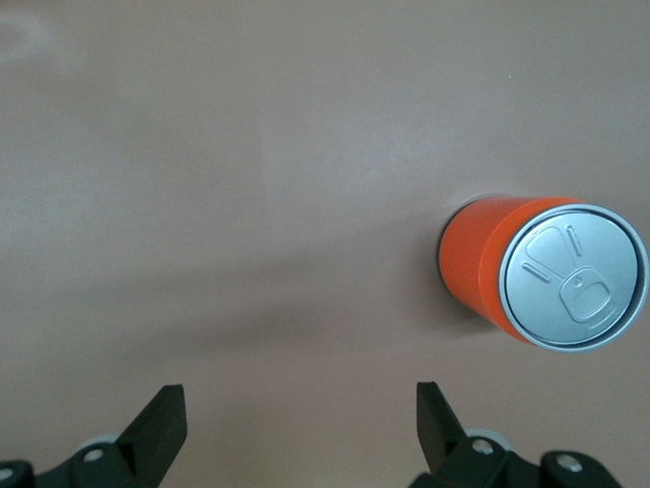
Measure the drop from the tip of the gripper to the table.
451 mm
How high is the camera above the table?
606 mm
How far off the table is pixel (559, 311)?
205 mm
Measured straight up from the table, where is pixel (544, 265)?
203 mm
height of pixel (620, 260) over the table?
206 mm
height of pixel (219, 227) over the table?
0 mm
